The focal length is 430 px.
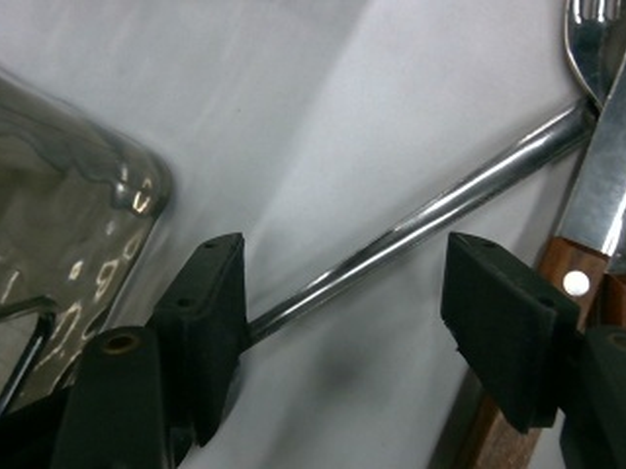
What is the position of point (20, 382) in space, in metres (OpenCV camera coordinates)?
(-0.060, 0.030, 0.086)

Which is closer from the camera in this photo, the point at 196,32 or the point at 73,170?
the point at 73,170

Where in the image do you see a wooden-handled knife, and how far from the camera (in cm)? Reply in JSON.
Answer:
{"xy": [625, 137], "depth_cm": 10.4}

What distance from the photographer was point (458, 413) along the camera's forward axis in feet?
0.377

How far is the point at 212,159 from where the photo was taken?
116 mm

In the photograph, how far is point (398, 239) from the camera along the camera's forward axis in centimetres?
11.3

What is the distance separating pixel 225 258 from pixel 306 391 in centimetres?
5.3

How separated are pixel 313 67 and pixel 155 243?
64 mm

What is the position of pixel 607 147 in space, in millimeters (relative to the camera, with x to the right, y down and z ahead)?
(73, -21, 104)

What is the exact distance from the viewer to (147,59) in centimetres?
11.5

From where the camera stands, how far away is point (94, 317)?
0.348 ft

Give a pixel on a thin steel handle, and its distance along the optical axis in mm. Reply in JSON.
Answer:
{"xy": [425, 221], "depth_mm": 113}

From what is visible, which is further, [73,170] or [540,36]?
[540,36]

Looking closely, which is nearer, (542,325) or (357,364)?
(542,325)

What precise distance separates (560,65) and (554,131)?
0.71 inches

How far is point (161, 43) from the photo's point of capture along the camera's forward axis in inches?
4.54

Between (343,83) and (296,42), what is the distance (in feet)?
0.055

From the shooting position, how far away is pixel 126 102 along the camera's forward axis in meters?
0.116

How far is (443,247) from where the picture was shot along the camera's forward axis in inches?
4.50
